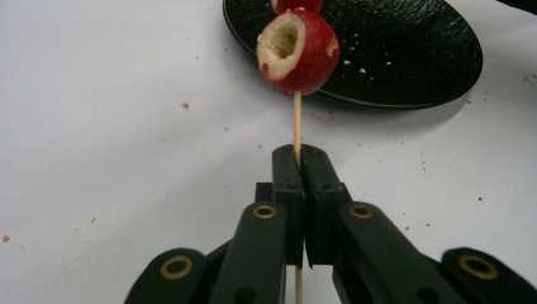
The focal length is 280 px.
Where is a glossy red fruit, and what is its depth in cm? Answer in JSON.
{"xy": [296, 41], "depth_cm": 8.9}
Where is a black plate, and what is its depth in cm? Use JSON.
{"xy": [409, 42], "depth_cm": 23.0}
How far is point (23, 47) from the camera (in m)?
0.189
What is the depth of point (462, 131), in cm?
19.3
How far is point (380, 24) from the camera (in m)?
0.244
